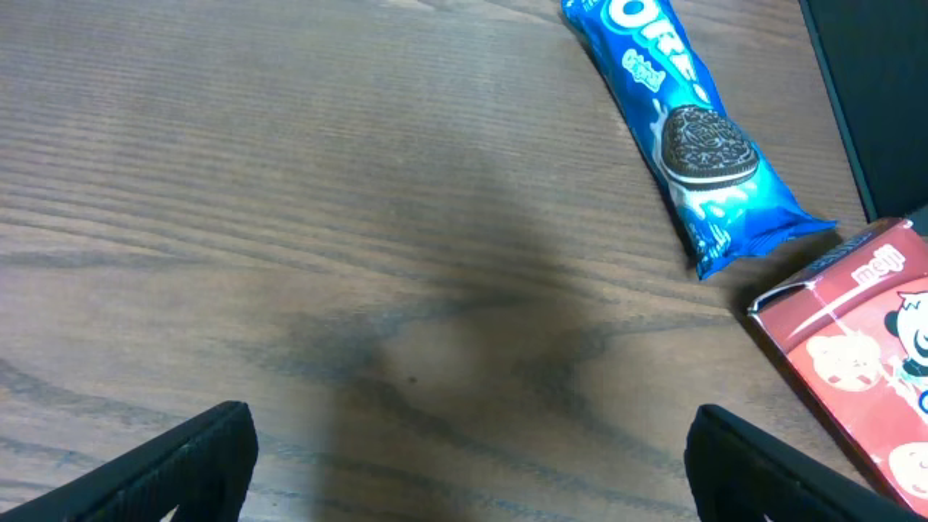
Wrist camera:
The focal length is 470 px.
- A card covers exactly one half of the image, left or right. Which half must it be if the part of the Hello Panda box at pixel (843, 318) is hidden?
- Right
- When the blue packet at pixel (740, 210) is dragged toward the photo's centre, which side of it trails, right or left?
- Right
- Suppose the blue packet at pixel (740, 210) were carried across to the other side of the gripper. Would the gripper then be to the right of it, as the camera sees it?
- Yes
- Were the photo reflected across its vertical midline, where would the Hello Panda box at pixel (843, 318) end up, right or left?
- Left
